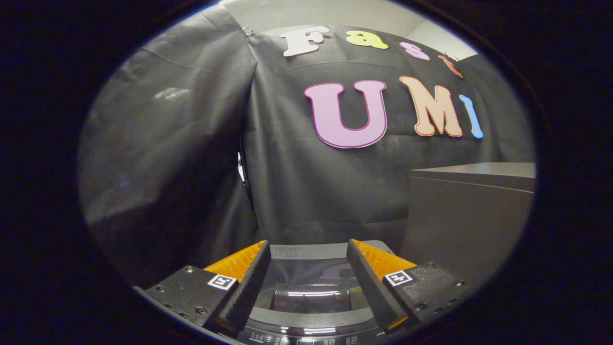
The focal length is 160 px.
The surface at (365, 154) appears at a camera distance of 20 in.
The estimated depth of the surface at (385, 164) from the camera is 20 in.
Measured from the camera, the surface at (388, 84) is 18 in away.
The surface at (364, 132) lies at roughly 20 in from the camera.
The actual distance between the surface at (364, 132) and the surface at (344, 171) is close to 7 in.
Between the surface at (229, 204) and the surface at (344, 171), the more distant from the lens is the surface at (344, 171).
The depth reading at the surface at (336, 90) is 19 in.
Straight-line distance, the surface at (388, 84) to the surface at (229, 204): 29 in.
